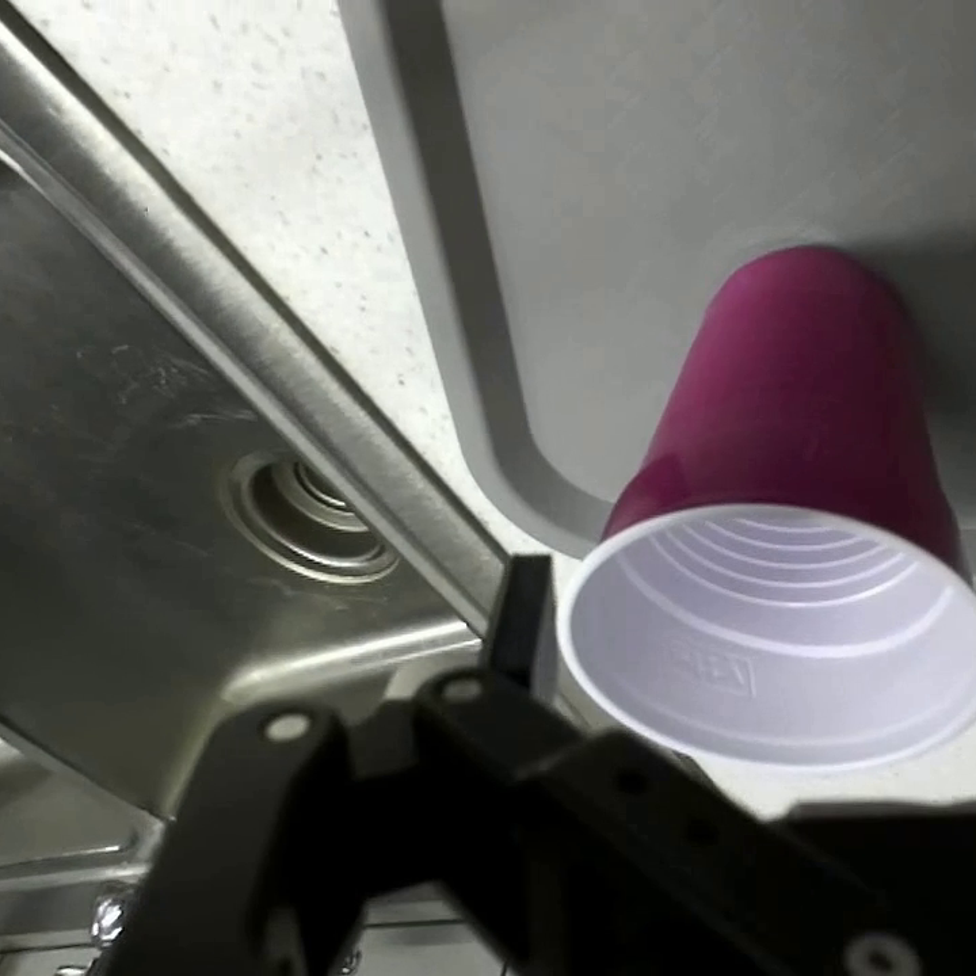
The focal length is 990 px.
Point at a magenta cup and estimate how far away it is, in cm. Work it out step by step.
Position in the image: (780, 639)
Endpoints: (695, 339), (815, 769)
Apparent size = sqrt((815 - 695)**2 + (769 - 339)**2) = 446 px
Real size ~ 11.1 cm
Distance = focal length * real size / apparent size = 990 * 11.1 / 446 = 24.6 cm
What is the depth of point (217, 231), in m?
0.313
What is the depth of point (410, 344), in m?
0.327
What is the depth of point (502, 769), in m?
0.098
